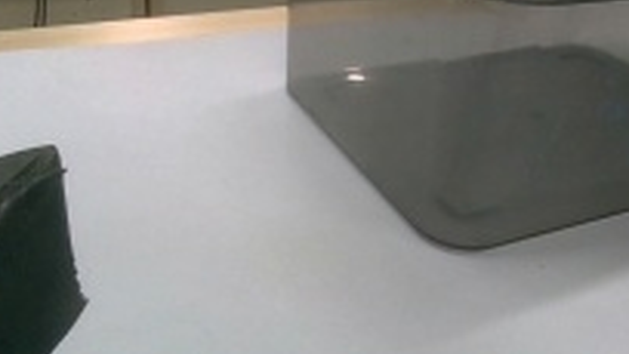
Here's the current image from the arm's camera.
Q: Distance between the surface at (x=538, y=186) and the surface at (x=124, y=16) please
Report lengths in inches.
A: approximately 55.0in
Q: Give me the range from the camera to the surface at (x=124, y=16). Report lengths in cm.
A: approximately 149.0cm
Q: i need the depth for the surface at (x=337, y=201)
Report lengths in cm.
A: approximately 27.1cm
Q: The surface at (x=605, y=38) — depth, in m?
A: approximately 0.215m
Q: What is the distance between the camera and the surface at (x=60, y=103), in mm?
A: approximately 327mm
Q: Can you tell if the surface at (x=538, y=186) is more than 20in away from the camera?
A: no
